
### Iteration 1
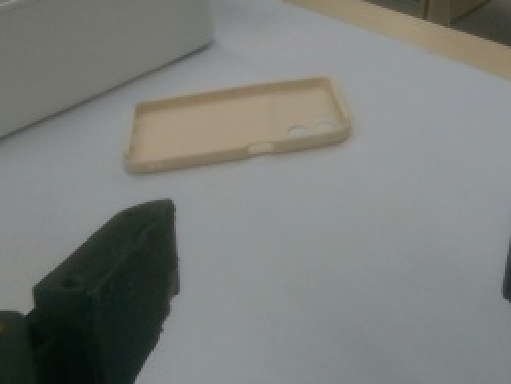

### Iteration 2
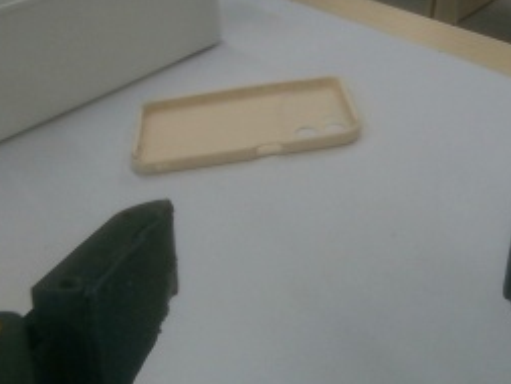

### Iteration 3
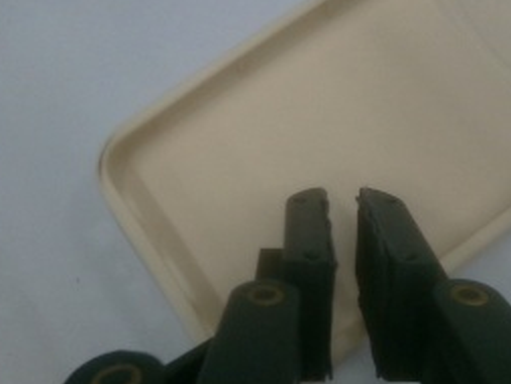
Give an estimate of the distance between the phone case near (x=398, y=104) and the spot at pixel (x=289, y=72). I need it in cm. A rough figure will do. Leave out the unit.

3

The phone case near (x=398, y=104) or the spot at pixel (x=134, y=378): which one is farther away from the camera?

phone case near (x=398, y=104)

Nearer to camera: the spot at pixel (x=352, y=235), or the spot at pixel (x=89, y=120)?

spot at pixel (x=352, y=235)

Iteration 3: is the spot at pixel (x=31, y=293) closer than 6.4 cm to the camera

No

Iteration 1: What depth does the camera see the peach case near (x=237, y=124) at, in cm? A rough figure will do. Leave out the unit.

35

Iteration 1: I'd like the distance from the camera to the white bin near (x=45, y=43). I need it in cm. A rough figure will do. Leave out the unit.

35

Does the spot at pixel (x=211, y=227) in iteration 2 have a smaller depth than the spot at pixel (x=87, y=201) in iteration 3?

No

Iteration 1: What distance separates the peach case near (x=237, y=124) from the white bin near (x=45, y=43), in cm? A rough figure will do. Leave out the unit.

16

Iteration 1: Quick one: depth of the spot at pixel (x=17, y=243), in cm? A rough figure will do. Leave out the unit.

29

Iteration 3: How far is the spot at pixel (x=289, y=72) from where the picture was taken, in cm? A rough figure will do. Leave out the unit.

13

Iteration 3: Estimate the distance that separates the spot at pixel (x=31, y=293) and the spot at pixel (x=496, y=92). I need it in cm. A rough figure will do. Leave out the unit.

14

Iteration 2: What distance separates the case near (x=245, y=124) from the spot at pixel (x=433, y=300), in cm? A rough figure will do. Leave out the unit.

19

